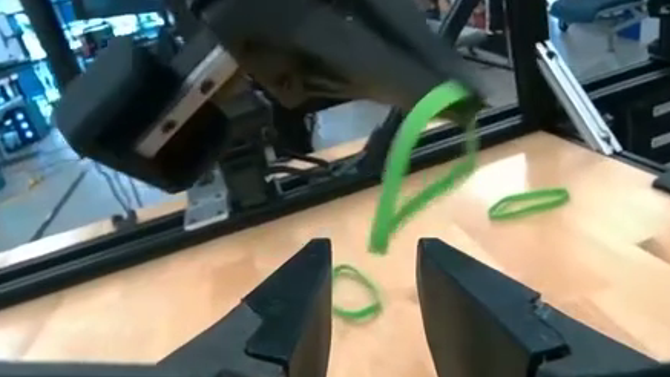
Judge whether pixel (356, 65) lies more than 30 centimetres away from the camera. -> No
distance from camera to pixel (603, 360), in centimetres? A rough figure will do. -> Estimated at 6 centimetres.
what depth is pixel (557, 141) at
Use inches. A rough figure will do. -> I'd estimate 22 inches.
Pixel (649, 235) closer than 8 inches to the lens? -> No
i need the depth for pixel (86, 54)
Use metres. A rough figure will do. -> Close to 0.86 metres.
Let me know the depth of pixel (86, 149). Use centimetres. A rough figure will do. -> Roughly 16 centimetres.
